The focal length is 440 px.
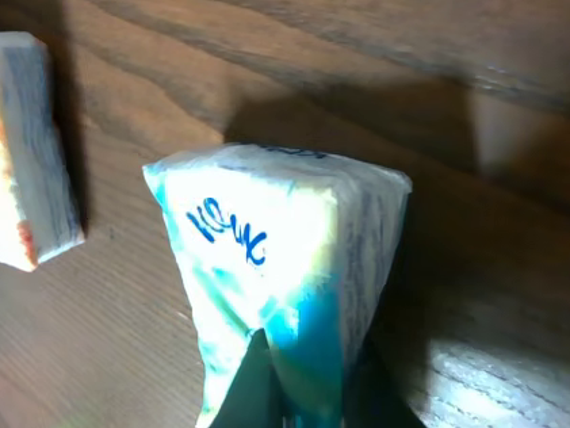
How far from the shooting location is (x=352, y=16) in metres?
0.08

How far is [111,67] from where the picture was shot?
126 mm

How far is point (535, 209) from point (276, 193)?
44 mm

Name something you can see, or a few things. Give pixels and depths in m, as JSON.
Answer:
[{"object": "teal tissue pack", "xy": [272, 252], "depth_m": 0.075}]

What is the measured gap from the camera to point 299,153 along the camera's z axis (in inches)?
3.61

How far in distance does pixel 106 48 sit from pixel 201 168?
6.5 centimetres

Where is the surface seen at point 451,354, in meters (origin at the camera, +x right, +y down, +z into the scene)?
(0.035, 0.030, 0.092)

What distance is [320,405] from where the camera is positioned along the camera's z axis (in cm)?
7.5

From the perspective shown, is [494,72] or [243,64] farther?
[243,64]

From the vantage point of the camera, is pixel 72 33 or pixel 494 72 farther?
pixel 72 33

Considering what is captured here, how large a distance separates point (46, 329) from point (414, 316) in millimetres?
190

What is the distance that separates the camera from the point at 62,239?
0.15 m

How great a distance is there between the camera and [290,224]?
0.07 m

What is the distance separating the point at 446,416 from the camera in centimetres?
9.8

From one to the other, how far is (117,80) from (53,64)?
3.3cm

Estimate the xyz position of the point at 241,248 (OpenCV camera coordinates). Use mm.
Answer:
(-8, 6, 82)

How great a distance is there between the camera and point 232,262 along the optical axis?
0.283 feet

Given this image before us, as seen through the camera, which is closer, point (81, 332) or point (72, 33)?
point (72, 33)
